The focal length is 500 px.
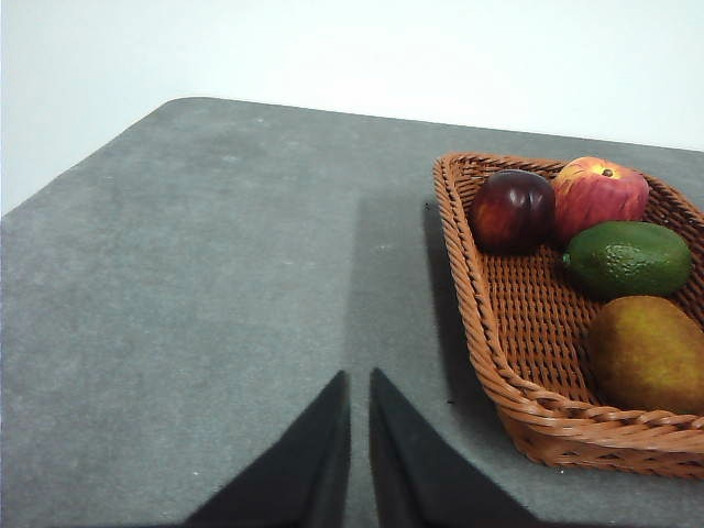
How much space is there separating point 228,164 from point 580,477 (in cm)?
42.1

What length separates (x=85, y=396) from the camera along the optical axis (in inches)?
9.90

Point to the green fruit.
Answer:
(627, 256)

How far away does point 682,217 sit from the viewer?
0.375 m

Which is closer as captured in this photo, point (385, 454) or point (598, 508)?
point (385, 454)

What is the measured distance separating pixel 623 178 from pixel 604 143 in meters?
0.387

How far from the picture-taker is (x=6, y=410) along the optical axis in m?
0.239

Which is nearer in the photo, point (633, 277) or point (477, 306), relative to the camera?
point (477, 306)

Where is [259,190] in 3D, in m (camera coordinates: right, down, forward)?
(-0.095, -0.069, 0.470)

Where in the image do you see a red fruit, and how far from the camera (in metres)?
[596,193], 0.362 metres

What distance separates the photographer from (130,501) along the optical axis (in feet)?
0.684

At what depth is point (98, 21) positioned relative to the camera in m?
0.639

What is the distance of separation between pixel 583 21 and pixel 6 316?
2.241 ft

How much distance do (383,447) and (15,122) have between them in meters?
0.820

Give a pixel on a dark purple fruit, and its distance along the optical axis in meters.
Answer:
(513,210), 0.361 meters

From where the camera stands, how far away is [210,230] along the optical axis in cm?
40.0

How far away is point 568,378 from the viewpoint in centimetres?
28.5

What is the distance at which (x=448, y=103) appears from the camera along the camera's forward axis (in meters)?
0.695

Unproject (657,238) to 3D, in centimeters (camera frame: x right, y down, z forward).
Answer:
(19.5, -1.7, 33.0)

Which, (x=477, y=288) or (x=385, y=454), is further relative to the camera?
(x=477, y=288)

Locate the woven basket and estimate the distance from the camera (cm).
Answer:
[484, 319], 23.7 cm
